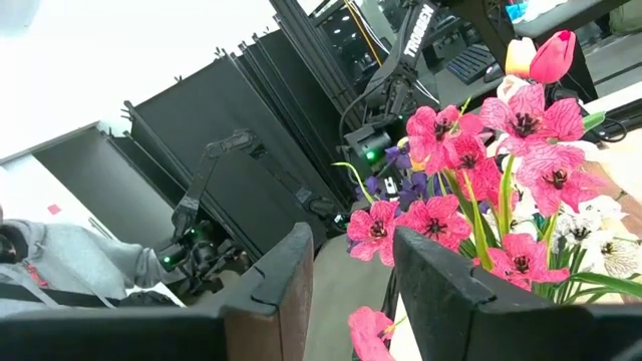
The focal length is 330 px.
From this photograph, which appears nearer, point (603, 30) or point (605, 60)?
point (605, 60)

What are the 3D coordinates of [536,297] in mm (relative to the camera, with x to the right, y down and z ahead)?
(39, 22, 60)

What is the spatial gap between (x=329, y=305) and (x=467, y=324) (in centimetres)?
226.6

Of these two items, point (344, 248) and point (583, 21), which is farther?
point (344, 248)

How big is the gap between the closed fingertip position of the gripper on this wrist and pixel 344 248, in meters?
2.649

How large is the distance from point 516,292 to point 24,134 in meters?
3.861

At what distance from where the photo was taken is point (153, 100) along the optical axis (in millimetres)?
2287

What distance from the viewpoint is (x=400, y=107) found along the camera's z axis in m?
0.499

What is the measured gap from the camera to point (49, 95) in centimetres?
288.2

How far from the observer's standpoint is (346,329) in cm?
188.6

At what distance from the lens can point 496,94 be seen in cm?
106.2

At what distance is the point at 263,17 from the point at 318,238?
7.130ft

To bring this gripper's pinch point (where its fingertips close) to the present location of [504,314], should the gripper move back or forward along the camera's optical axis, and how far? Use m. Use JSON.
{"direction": "back", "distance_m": 0.058}

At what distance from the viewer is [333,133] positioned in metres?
3.109

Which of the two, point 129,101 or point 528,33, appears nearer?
point 528,33

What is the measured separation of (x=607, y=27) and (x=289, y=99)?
10.421 ft

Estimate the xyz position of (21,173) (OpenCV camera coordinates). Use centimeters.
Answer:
(-264.6, -5.9, 277.3)

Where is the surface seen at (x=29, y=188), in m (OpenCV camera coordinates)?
(-2.583, 0.063, 2.780)

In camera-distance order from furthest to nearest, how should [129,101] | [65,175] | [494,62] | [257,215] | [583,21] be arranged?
[65,175] > [257,215] > [129,101] > [494,62] > [583,21]

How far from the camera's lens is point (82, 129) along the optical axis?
296.5 cm

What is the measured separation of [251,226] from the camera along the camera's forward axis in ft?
8.436

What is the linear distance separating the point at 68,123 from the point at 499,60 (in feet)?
11.849

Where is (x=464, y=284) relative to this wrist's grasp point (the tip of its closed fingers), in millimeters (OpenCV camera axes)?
(17, 3, -44)

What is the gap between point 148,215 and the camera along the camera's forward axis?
9.983ft

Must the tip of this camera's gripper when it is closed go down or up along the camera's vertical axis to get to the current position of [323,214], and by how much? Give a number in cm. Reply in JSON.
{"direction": "down", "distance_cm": 7.9}

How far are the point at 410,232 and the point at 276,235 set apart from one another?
8.742 ft

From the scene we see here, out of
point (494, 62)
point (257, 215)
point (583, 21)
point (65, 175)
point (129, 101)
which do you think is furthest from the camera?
point (65, 175)
